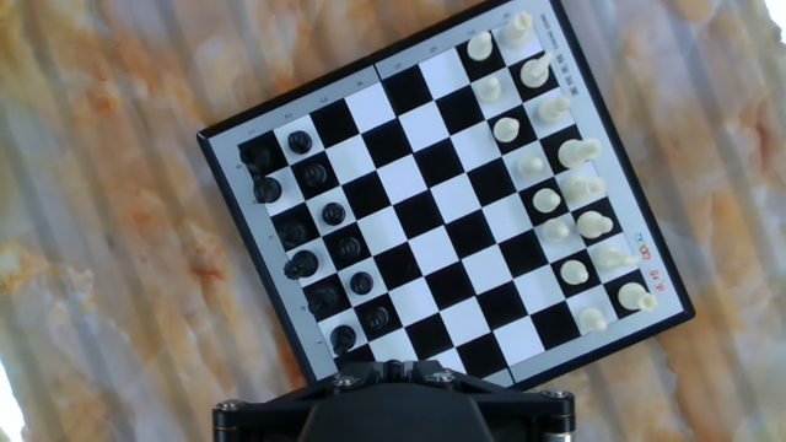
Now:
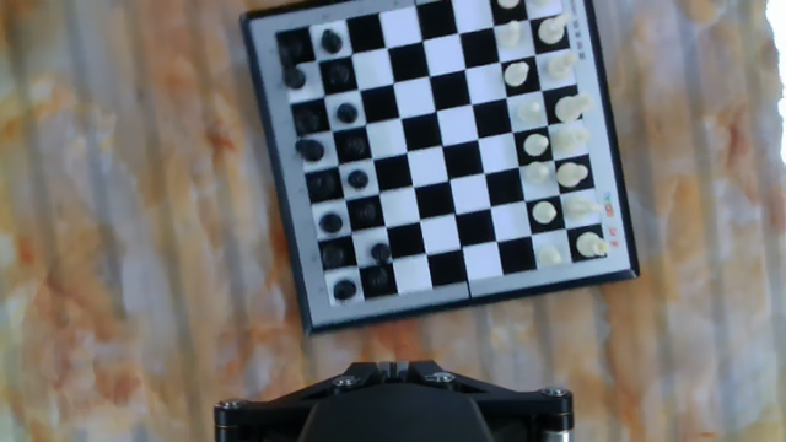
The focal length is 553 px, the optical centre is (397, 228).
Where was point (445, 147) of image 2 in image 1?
[447, 225]
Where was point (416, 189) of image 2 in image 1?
[427, 278]
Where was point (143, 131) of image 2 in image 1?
[122, 281]
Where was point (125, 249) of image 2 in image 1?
[133, 410]
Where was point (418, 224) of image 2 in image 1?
[437, 315]
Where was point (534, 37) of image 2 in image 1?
[517, 84]
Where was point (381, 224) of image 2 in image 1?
[398, 325]
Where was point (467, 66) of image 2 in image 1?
[451, 133]
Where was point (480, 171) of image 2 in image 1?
[492, 242]
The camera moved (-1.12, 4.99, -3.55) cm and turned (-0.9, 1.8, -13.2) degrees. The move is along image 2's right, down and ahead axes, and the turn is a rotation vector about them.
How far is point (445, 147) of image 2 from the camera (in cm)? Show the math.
Same point in image 1: (447, 225)
Lens distortion: small
Without the rotation = (447, 225) rotated by (0.9, -1.8, 13.2) degrees = (430, 226)
Disparity in y = 226 - 147 = 79 px
Pixels from centre = 226 - 228 = -2 px
Depth = (focal length * move down - pixels from centre * move ahead) / disparity = (553 * 4.99 - (-2) * (-3.55)) / 79 = (2759.47 - 7.1) / 79 = 2752.37 / 79 = 34.8 cm
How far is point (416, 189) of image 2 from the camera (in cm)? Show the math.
Same point in image 1: (427, 278)
Lens distortion: small
Without the rotation = (427, 278) rotated by (0.9, -1.8, 13.2) degrees = (399, 273)
Disparity in y = 273 - 189 = 84 px
Pixels from centre = 273 - 228 = 45 px
Depth = (focal length * move down - pixels from centre * move ahead) / disparity = (553 * 4.99 - 45 * (-3.55)) / 84 = (2759.47 - (-159.75)) / 84 = 2919.22 / 84 = 34.8 cm
